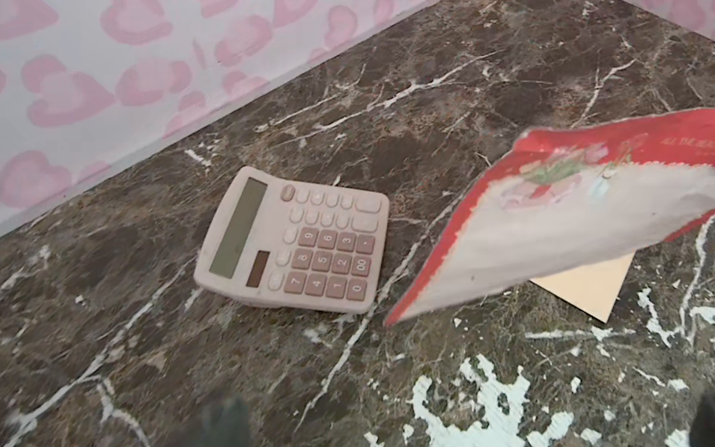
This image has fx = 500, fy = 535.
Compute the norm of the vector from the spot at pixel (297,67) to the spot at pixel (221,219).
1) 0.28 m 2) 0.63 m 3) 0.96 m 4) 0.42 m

1) 0.28 m

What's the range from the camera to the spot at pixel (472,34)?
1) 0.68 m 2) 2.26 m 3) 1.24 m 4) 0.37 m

1) 0.68 m

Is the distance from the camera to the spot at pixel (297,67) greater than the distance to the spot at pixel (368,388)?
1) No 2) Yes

2) Yes

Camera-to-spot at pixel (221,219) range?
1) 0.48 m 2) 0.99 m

1) 0.48 m

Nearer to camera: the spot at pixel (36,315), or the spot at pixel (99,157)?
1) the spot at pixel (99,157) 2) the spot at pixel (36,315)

2) the spot at pixel (36,315)

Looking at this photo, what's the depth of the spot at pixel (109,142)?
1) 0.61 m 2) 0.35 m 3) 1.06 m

1) 0.61 m

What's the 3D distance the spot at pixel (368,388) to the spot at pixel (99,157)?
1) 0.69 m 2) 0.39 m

2) 0.39 m

